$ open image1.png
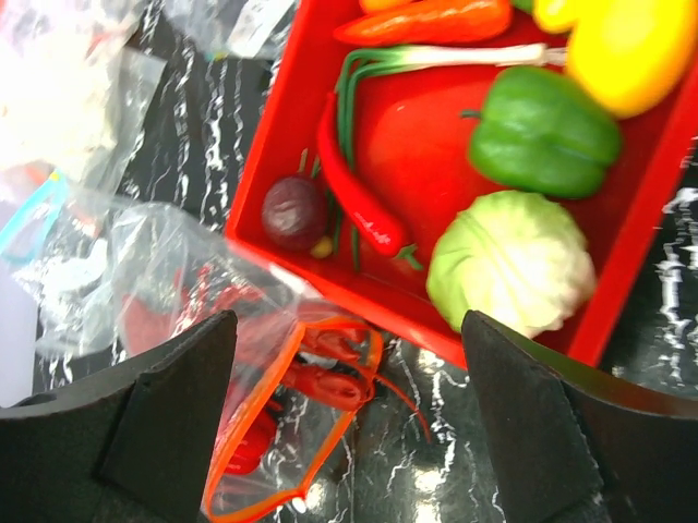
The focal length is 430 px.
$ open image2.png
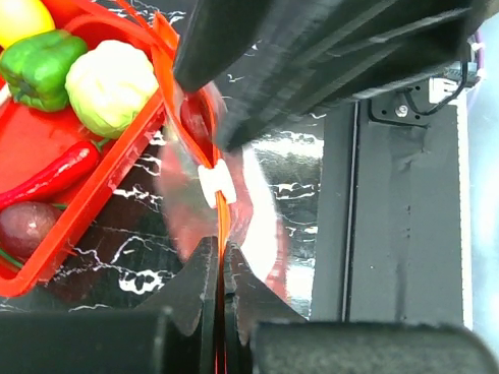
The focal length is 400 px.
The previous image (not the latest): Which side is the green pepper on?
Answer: right
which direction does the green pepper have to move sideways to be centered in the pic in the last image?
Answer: right
